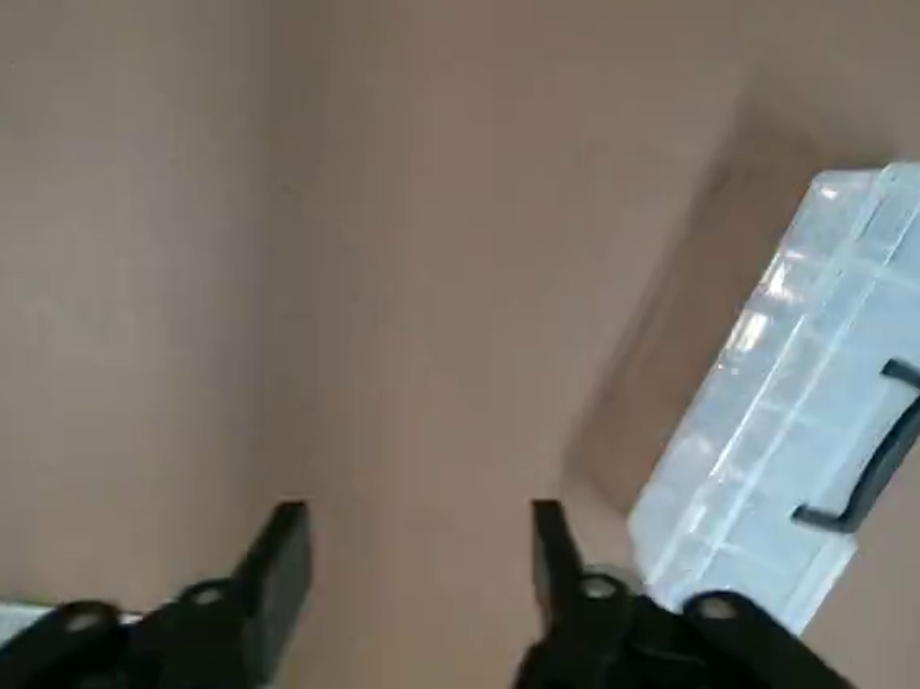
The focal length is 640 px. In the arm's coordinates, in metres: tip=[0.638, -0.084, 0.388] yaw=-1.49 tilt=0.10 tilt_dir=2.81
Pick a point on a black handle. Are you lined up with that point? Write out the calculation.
Black handle: pixel (906, 431)
Going straight down, the gripper lands at: (468, 269)
Error right in the picture ≈ 0.303 m
Error up in the picture ≈ -0.098 m
Picture right, in the arm's axes = (cos(yaw), sin(yaw)) = (cos(-1.49), sin(-1.49)) = (0.081, -0.997)
Picture up, in the arm's axes = (-sin(yaw), cos(yaw)) = (0.997, 0.081)
Move = error right × picture right + error up × picture up = 0.303 × (0.081, -0.997) + (-0.098) × (0.997, 0.081) = (-0.073, -0.310) m
Target = tip + move = (0.638, -0.084) + (-0.073, -0.310) = (0.565, -0.394) m
Length of the move = √((-0.073)² + (-0.310)²) = 0.318 m
Lined up (within 0.02 m)? 0.318 ≥ 0.02, so no
